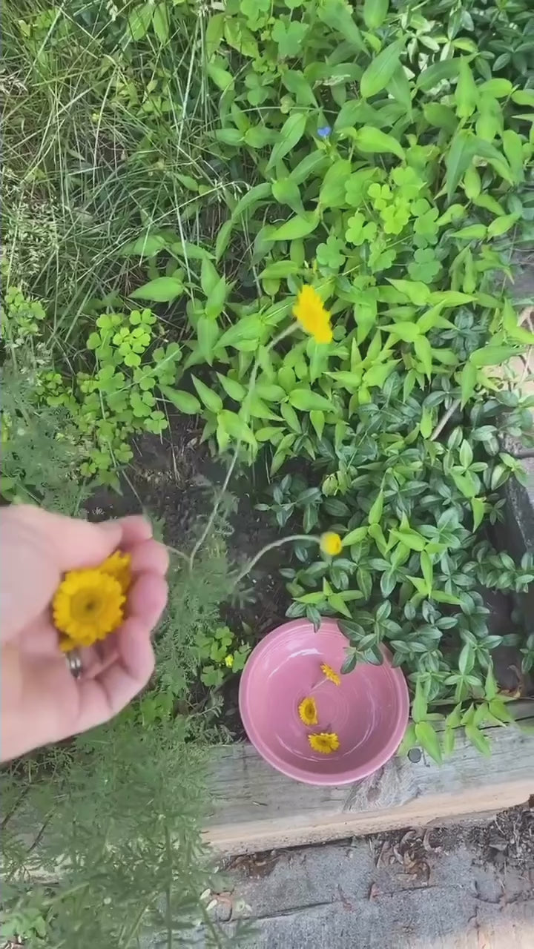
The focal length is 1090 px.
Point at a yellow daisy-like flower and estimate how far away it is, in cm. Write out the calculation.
Location: (87, 607)
Opposite edges: (64, 651), (104, 573)
Span in the image = sqrt((104 - 64)^2 + (651 - 573)^2) = 88 px
Physical span: about 4.9 cm
Distance = focal length * physical span / span in the image = 1090 * 4.9 / 88 = 60.7 cm
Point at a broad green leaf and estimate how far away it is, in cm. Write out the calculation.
Location: (458, 159)
Opposite edges: (449, 199), (466, 132)
Span in the image = sqrt((466 - 449)^2 + (199 - 132)^2) = 69 px
Physical span: about 5.3 cm
Distance = focal length * physical span / span in the image = 1090 * 5.3 / 69 = 83.7 cm
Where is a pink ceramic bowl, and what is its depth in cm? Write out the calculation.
Location: (337, 705)
Opposite edges: (249, 660), (394, 751)
Span in the image = sqrt((394 - 249)^2 + (751 - 660)^2) = 171 px
Physical span: about 13.8 cm
Distance = focal length * physical span / span in the image = 1090 * 13.8 / 171 = 88.0 cm
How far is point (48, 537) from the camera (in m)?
0.605
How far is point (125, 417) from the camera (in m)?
0.946
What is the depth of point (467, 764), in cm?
87.2
